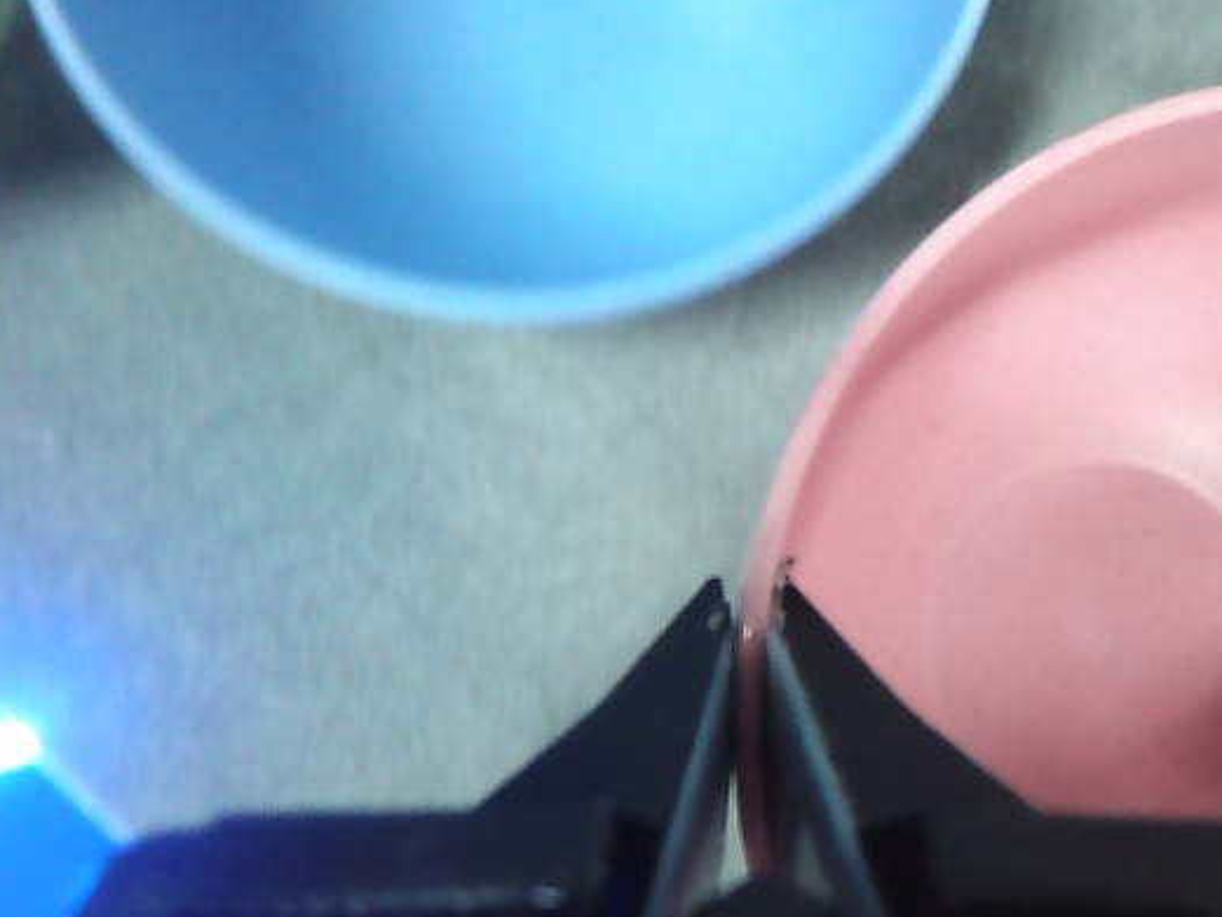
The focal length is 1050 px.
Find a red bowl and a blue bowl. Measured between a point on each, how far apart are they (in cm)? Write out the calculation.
Red bowl: pixel (1152, 526), depth ≈ 18.0 cm
Blue bowl: pixel (498, 57), depth ≈ 22.0 cm
Gap across the image ≈ 15.2 cm
Depth gap = 22.0 − 18.0 = 4.0 cm
Distance = √(gap across the image² + depth gap²) = √(15.2² + 4.0²) = 15.7 cm
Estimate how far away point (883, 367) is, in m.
0.147
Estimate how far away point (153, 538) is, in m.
0.211
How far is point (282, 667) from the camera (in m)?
0.210
